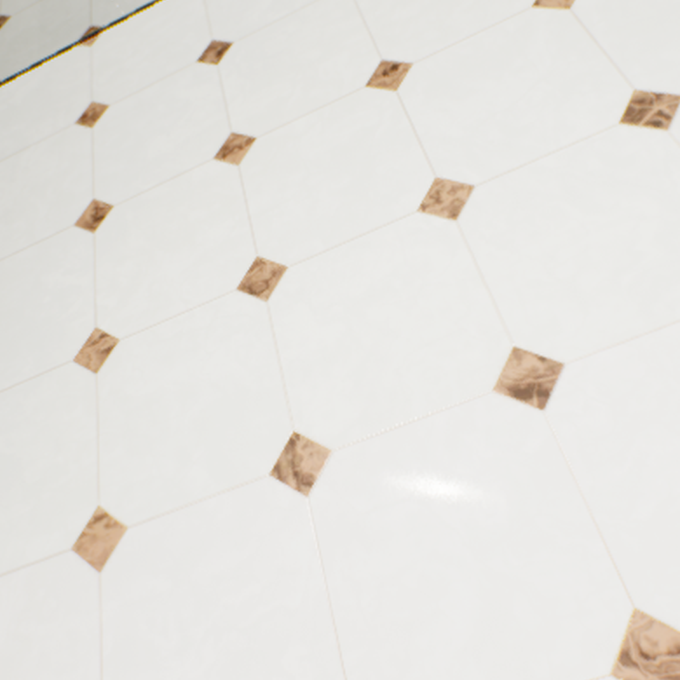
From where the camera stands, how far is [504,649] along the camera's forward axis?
137 centimetres

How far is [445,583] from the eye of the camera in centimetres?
148

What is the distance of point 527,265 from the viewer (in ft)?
5.84

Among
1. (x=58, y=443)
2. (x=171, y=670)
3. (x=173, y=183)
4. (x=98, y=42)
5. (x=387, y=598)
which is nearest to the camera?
(x=387, y=598)

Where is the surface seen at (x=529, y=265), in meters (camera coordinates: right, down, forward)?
(0.62, -0.24, 1.78)

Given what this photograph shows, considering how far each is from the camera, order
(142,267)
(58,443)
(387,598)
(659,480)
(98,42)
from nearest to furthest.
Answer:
(659,480)
(387,598)
(58,443)
(142,267)
(98,42)

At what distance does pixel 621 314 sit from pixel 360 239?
93 cm

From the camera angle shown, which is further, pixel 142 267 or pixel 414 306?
pixel 142 267

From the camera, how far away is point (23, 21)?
12.6ft

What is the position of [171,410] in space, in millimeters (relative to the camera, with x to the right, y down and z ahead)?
(-599, 253, 2040)

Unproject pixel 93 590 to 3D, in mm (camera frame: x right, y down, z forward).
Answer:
(-791, 807, 1851)

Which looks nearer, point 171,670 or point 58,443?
point 171,670

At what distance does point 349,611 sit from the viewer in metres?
1.54

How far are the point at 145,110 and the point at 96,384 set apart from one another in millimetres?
1510

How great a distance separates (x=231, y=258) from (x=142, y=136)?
104 cm

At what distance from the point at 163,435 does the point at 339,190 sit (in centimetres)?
113

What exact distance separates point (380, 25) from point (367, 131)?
646mm

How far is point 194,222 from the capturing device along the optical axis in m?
2.42

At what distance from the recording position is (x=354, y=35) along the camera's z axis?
8.45 feet

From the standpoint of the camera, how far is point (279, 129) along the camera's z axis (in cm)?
248

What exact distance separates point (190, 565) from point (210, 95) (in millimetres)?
2161

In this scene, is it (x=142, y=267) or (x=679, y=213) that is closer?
(x=679, y=213)

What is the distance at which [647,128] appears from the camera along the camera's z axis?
184 cm
